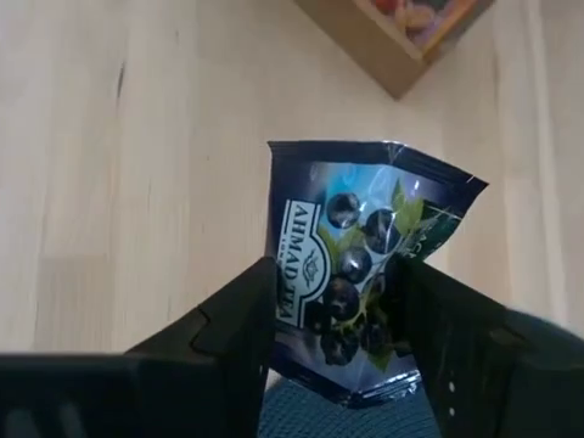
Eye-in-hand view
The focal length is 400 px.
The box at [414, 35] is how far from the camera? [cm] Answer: 25.9cm.
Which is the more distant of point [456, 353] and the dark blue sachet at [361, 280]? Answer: The dark blue sachet at [361, 280] is the more distant one.
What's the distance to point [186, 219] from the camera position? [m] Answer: Estimated at 0.269m.
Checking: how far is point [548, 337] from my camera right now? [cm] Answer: Somewhere near 6.5cm.
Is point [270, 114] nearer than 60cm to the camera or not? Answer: yes
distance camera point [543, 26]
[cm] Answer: The camera is 32.6cm from point [543, 26].
